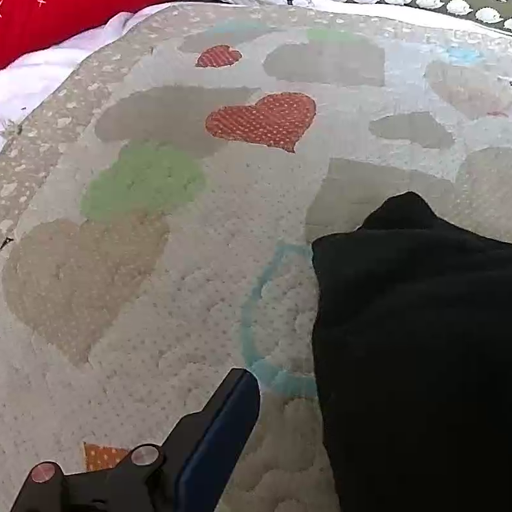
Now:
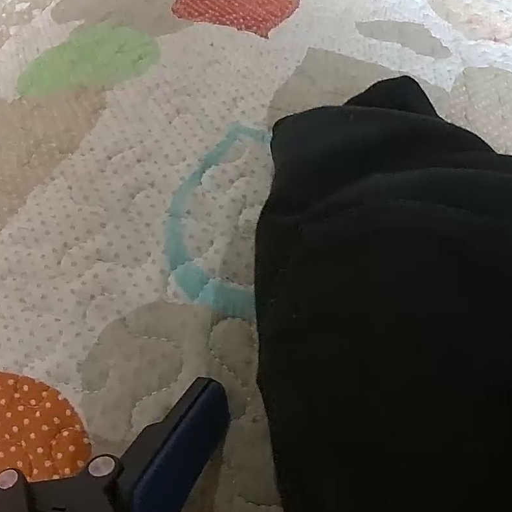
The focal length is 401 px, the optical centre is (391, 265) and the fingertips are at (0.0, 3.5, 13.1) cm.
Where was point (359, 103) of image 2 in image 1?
[377, 224]
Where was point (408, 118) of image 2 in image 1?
[415, 240]
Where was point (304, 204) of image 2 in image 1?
[347, 317]
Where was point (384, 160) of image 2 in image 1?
[404, 271]
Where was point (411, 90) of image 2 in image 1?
[418, 206]
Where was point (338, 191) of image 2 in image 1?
[371, 304]
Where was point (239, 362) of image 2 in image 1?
[308, 430]
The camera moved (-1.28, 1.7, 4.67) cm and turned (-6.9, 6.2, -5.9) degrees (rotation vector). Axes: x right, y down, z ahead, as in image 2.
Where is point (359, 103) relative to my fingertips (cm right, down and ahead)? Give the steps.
Match in image 1: (377, 224)
Lens distortion: too large to triangulate
Depth ~ 15.5 cm
Right of the camera ~ -1.3 cm
Down from the camera ~ -6.6 cm
Offset = (right, down, depth) - fingertips = (-1.3, -6.6, 15.5) - (0.0, 3.5, 13.1) = (-1.3, -10.1, 2.4) cm
Between the fingers? no
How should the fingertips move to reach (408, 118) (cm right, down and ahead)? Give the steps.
Match in image 1: (415, 240)
Lens distortion: too large to triangulate
Depth ~ 13.3 cm
Right of the camera ~ 0.6 cm
Down from the camera ~ -5.1 cm
Offset = (right, down, depth) - fingertips = (0.6, -5.1, 13.3) - (0.0, 3.5, 13.1) = (0.6, -8.6, 0.2) cm
Between the fingers? no
